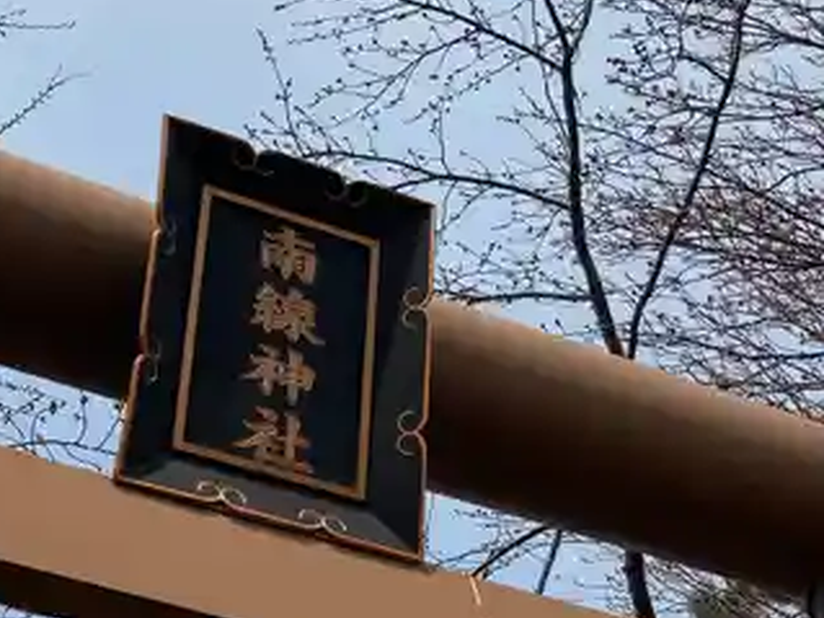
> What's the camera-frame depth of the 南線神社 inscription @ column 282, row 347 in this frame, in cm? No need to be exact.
It's 475 centimetres away.
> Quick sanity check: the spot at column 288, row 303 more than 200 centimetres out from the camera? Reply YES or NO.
YES
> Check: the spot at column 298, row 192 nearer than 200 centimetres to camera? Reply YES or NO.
NO
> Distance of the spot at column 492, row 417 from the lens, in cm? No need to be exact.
It's about 495 centimetres away.
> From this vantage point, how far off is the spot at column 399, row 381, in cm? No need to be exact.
That's 481 centimetres.
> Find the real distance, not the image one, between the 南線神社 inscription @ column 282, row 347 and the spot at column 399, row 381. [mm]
I get 222 millimetres.
